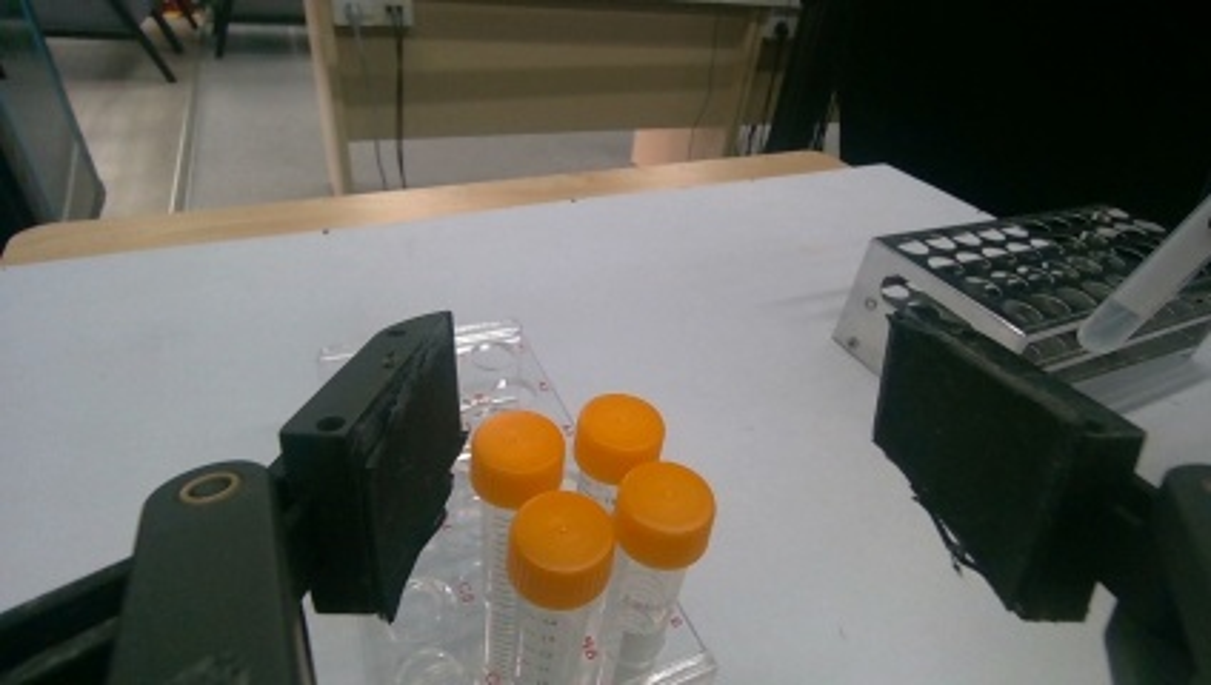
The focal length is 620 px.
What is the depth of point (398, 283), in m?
0.40
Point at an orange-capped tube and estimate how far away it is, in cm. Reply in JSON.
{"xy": [621, 420], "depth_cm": 14.5}
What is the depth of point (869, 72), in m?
1.44
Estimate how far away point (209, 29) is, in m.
3.44
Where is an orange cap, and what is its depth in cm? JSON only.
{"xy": [561, 535], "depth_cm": 11.8}
